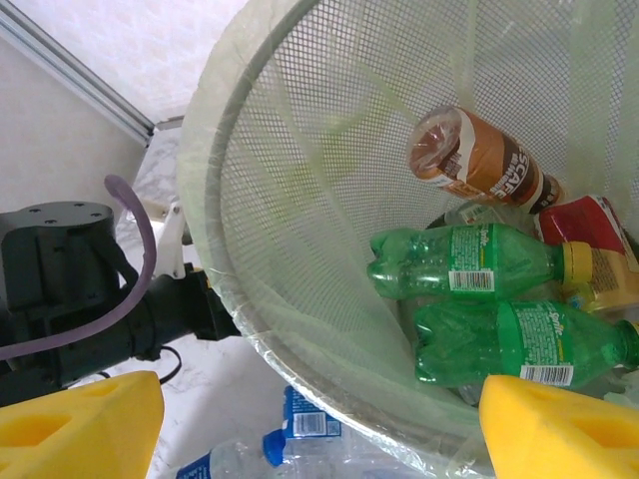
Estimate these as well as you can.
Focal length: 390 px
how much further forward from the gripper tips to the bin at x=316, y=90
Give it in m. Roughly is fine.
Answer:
0.19m.
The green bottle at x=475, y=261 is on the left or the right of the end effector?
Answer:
Right.
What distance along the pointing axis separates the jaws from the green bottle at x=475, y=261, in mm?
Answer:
178mm.
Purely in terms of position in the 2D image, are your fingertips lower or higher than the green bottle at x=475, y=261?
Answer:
Lower.
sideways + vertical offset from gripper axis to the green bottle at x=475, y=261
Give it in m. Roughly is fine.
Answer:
Right: 0.11m, down: 0.06m.
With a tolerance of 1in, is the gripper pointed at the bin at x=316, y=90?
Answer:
No.
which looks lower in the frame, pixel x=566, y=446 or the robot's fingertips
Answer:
Pixel x=566, y=446.
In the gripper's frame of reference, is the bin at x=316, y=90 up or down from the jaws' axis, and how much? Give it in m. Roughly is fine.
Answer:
Up: 0.06m.
